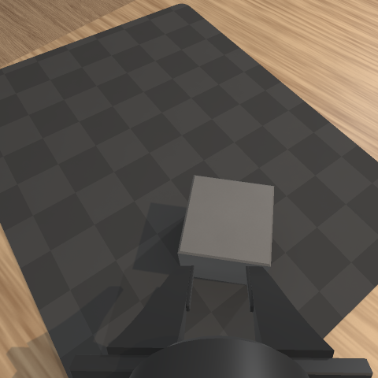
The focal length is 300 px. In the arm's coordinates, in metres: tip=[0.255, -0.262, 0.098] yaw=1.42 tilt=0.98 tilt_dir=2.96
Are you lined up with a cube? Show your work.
Cube: pixel (227, 228)
Going straight down, the gripper lands at: (214, 296)
Offset right in the picture ~ 0.006 m
Offset up in the picture ~ 0.033 m
Picture right, in the arm's axes = (cos(yaw), sin(yaw)) = (cos(1.42), sin(1.42)) = (0.150, 0.989)
Picture up, in the arm's axes = (-sin(yaw), cos(yaw)) = (-0.989, 0.150)
Move = offset right * picture right + offset up * picture up = 0.006 * (0.150, 0.989) + 0.033 * (-0.989, 0.150) = (-0.032, 0.011) m
Goal = tip + move = (0.255, -0.262) + (-0.032, 0.011) = (0.223, -0.251) m
Length of the move = sqrt((-0.032)**2 + 0.011**2) = 0.034 m
Lined up (within 0.02 m)? 0.034 >= 0.02, so no
